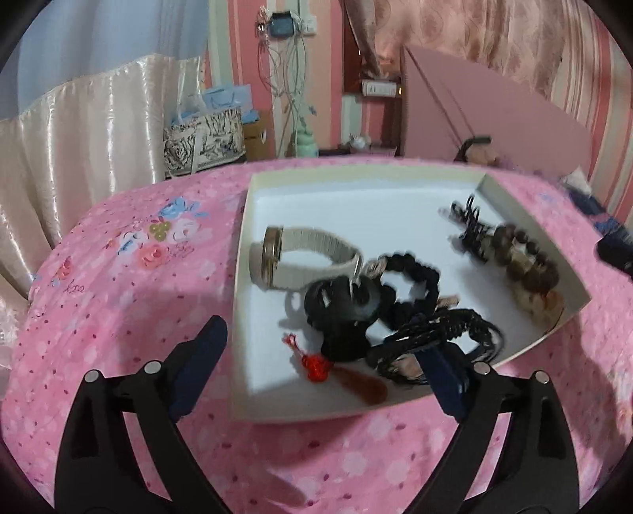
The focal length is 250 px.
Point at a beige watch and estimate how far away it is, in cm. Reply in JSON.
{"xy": [277, 275], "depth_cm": 16.6}
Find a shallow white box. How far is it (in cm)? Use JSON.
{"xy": [383, 207], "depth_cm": 25.8}
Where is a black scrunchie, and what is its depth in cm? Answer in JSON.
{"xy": [394, 313], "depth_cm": 15.5}
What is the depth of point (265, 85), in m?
0.784
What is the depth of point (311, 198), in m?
0.268
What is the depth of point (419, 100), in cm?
75.9
